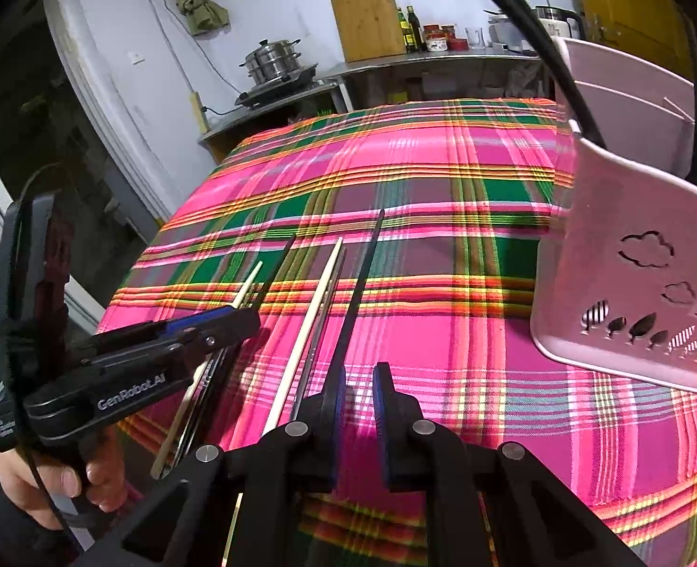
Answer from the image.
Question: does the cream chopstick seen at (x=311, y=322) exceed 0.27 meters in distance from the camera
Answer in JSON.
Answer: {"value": false}

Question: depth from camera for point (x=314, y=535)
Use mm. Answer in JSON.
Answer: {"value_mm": 98}

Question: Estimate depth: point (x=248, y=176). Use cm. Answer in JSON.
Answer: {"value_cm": 40}

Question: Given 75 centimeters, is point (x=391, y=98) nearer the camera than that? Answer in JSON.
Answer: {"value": false}

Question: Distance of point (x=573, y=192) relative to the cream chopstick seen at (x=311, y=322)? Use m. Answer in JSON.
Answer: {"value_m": 0.16}

